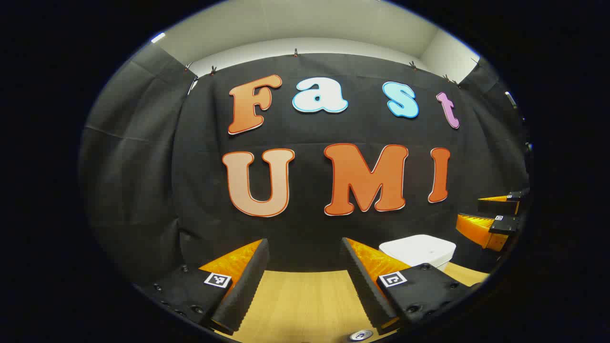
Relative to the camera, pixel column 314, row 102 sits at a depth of 554 mm.
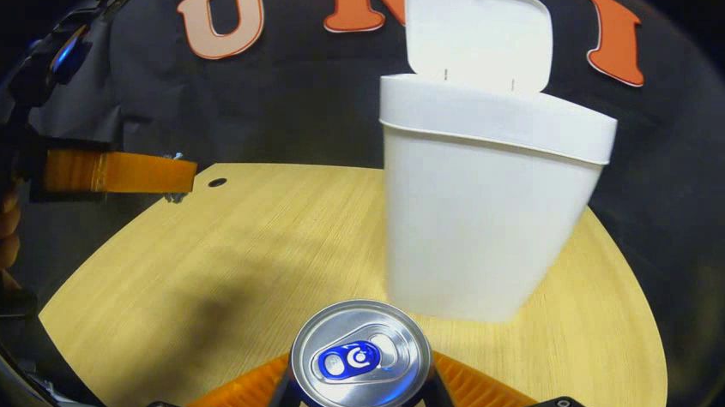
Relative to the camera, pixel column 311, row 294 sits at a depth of 331 mm.
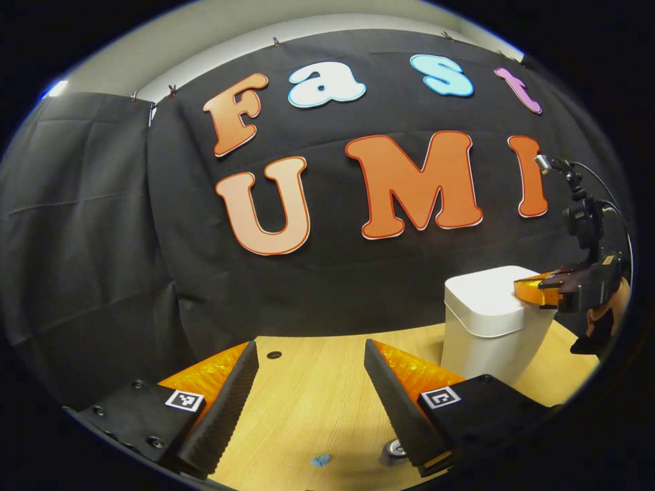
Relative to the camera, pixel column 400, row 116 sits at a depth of 466 mm.
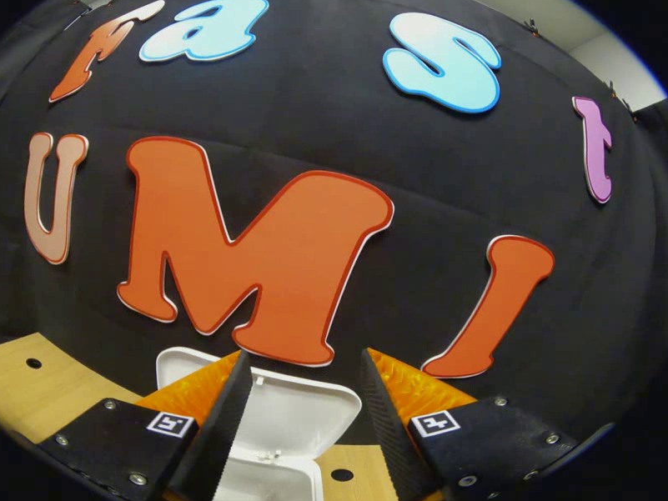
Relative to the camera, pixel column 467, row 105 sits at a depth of 257 mm.
